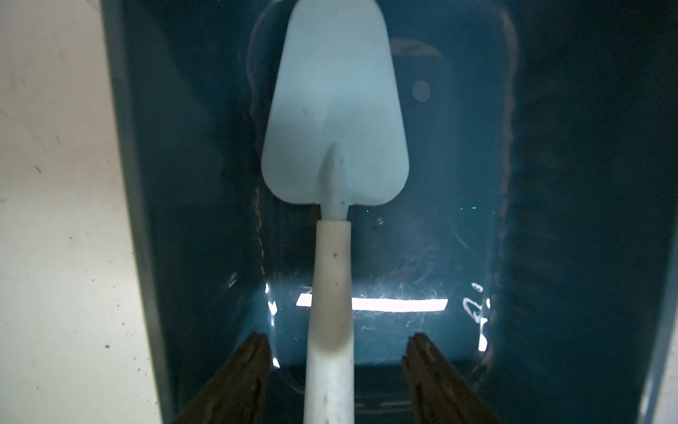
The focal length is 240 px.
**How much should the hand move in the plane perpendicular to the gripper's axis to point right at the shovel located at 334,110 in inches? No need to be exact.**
left: 0 and up: 3

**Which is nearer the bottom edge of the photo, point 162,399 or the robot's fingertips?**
point 162,399

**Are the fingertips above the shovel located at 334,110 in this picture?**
no

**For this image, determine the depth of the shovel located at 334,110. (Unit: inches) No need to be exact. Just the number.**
5

